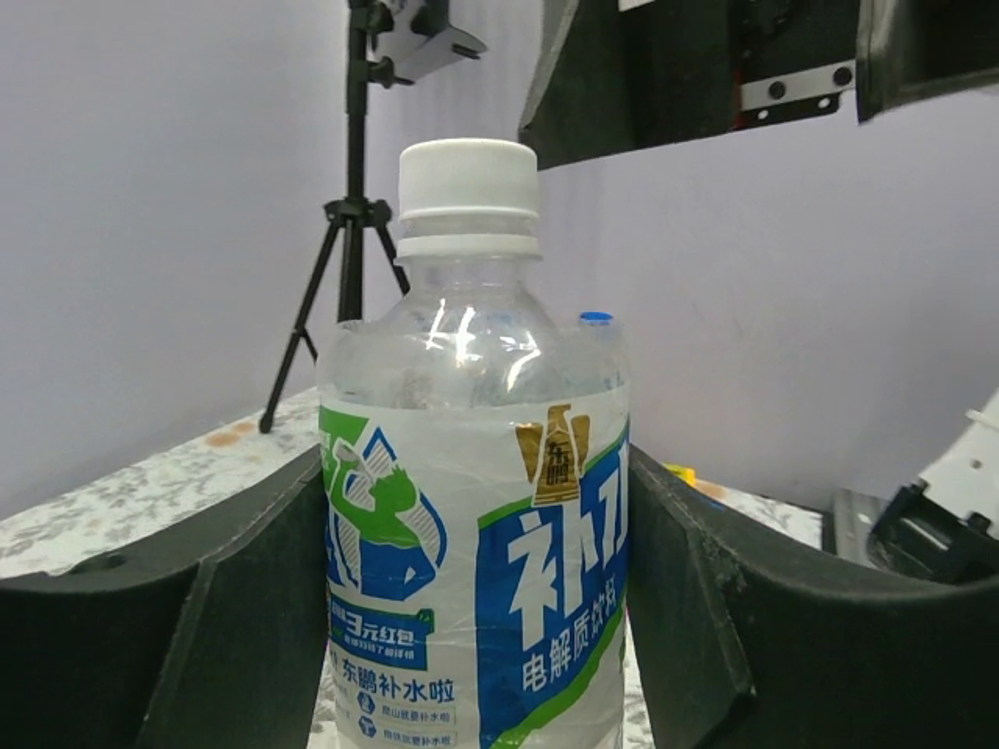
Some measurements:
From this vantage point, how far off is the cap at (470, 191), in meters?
roughly 0.117 m
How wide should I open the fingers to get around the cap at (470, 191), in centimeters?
roughly 2.8 cm
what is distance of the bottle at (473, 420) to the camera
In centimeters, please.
roughly 10.3 cm
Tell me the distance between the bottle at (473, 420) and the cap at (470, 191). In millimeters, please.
roughly 45 mm
